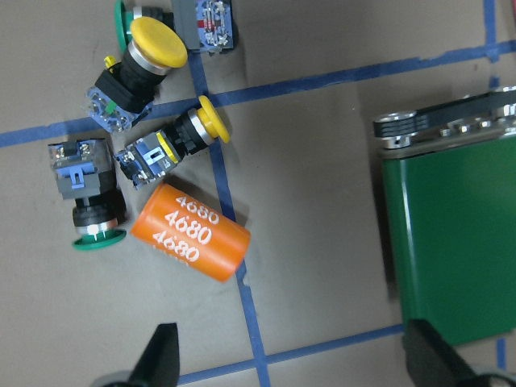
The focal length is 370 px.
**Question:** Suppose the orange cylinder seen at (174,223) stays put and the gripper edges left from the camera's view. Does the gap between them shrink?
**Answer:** yes

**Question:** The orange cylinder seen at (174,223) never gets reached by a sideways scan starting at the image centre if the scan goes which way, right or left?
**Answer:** right

